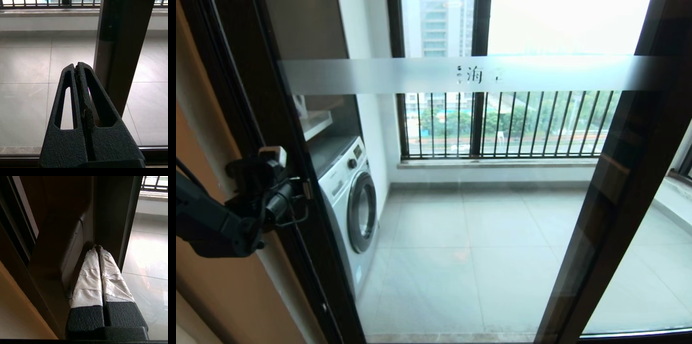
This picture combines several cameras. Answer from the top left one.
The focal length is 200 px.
Can you tell how far the surface at <2, 66> is from the camera, in m? Use a full sentence.
=> The surface at <2, 66> has a depth from the camera of 1.73 meters.
depth from camera for the dark stile located at <126, 27>
[m] Use a full sentence.
=> From where the picture was taken, the dark stile located at <126, 27> is about 0.58 meters away.
How far does the dark stile located at <126, 27> sit from the surface at <167, 79>, in m? Use a full sentence.
=> The distance from the surface at <167, 79> to the dark stile located at <126, 27> is 1.34 meters.
Which is farther out, the surface at <7, 107> or the surface at <132, 1>? Use a full sentence.
=> Seen from the camera, of the surface at <7, 107> and the surface at <132, 1> the further one is the surface at <7, 107>.
Camera-to-surface at <85, 29> range, in m? Use a full sentence.
=> The surface at <85, 29> sits 2.29 meters from the camera.
